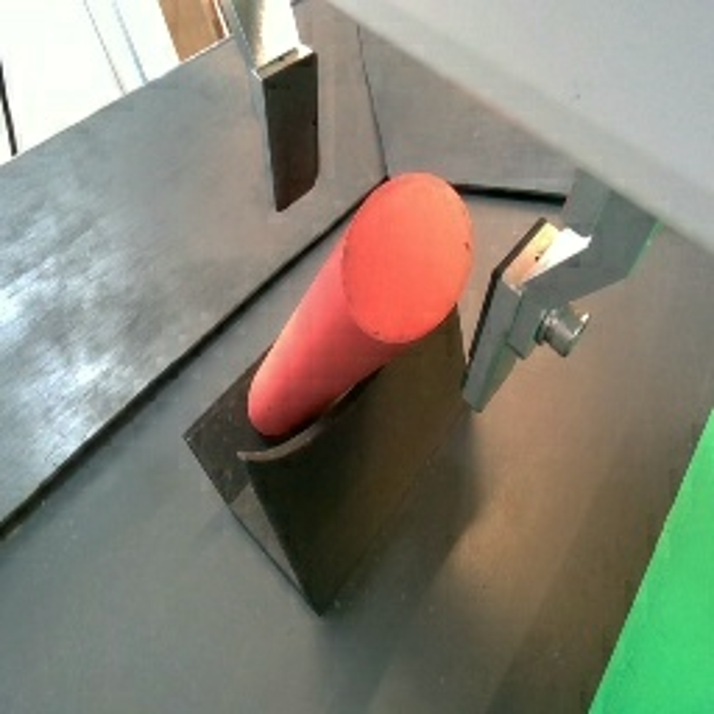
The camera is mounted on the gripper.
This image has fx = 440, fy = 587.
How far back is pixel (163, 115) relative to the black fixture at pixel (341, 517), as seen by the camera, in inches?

Looks like 9.3 inches.

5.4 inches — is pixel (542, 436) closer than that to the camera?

nope

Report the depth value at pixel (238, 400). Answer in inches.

10.0 inches or so.

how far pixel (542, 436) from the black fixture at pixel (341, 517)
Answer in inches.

My estimate is 4.1 inches.

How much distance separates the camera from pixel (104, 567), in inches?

About 9.9 inches from the camera.

